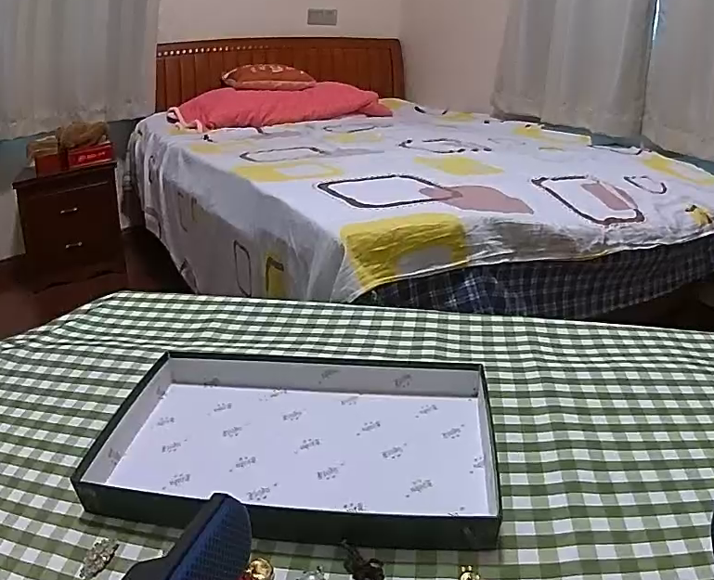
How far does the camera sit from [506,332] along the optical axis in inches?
28.13

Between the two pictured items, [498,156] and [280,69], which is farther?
[280,69]

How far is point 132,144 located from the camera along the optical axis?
2407 mm

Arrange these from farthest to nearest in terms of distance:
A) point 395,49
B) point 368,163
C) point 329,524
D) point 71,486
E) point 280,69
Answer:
1. point 395,49
2. point 280,69
3. point 368,163
4. point 71,486
5. point 329,524

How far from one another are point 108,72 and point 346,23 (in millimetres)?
1321

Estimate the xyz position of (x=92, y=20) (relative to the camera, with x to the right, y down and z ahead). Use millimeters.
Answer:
(-1244, -1200, 2162)

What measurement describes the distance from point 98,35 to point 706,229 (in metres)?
2.492

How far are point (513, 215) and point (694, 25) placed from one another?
47.90 inches

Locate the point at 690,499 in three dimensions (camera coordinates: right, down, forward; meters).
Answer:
(0.267, 0.171, 0.384)

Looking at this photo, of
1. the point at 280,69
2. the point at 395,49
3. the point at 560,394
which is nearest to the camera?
the point at 560,394

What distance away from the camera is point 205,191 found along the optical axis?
140.6cm

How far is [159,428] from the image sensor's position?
1.676 feet

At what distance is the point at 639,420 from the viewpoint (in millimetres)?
492

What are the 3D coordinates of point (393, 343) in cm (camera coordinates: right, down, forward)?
(4.4, 6.5, 68.8)

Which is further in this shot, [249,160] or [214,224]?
[249,160]

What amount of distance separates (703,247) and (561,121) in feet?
3.112

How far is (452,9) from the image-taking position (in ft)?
8.706

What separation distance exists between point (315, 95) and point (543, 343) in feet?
6.681

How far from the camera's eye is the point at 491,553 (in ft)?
1.180

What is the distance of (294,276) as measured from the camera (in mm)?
951

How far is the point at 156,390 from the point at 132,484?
13.0 cm

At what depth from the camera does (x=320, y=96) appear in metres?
2.441
